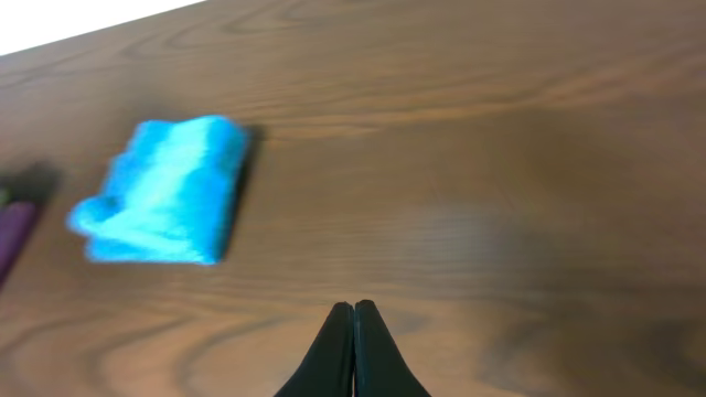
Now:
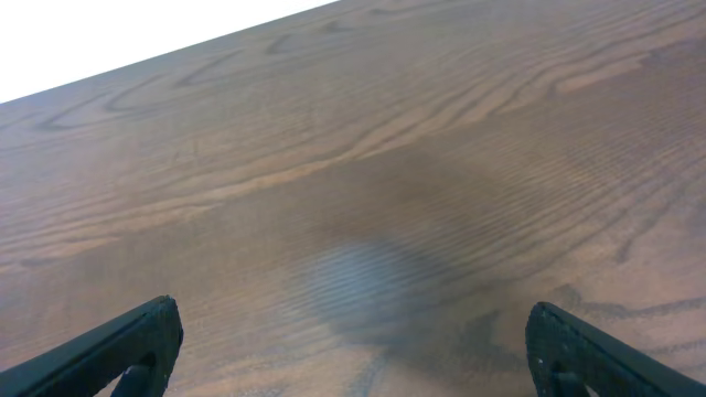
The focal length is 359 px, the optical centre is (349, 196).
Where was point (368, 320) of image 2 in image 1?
[524, 283]
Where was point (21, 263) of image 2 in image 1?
hidden
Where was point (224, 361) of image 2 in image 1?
[370, 278]
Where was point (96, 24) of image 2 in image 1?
out of view
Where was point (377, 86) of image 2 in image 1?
[581, 23]
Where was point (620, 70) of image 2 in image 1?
out of view
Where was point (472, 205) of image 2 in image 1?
[685, 190]
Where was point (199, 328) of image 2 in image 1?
[350, 242]
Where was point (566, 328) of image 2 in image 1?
on the gripper
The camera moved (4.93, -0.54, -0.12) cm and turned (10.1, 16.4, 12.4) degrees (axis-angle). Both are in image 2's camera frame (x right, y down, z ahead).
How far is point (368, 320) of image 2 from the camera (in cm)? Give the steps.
Same point in image 1: (524, 283)
Lens distortion: small
Without the rotation = (524, 283) rotated by (-10.1, -16.4, -12.4) degrees = (435, 313)
Parallax in x = 435 - 368 = 67 px
Pixels from centre = 435 - 349 = 86 px
Depth = (focal length * move right - pixels from centre * move ahead) / parallax = (359 * 4.93 - 86 * (-0.12)) / 67 = (1769.87 - (-10.32)) / 67 = 1780.19 / 67 = 26.6 cm
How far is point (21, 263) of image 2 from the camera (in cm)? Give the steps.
Same point in image 1: hidden, so can't triangulate
Depth by eye: about 34.7 cm
